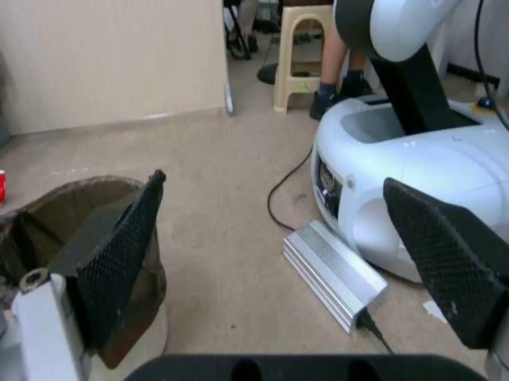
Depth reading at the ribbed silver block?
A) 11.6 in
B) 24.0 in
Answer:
B
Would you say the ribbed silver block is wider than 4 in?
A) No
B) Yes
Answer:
B
